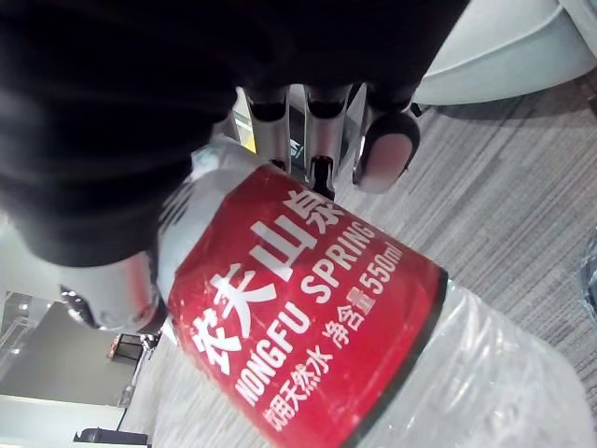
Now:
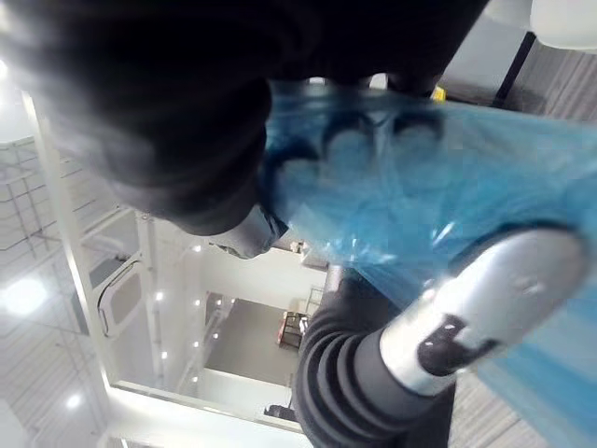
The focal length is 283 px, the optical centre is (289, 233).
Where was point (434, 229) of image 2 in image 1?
moved
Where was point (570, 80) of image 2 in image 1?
hidden
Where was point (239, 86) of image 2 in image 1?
on the gripper
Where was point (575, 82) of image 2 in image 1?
hidden
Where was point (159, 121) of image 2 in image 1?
on the gripper
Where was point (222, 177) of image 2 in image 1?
on the gripper
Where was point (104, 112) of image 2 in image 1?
on the gripper
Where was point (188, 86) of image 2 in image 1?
on the gripper
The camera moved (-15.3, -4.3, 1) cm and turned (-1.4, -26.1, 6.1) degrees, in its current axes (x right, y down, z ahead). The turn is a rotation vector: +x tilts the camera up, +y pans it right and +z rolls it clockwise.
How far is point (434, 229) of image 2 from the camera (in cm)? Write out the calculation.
In image 1: it moved, so can't triangulate
Estimated depth ≈ 7.1 cm
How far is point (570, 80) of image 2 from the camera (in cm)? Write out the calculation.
In image 1: hidden, so can't triangulate
Estimated depth ≈ 97.0 cm
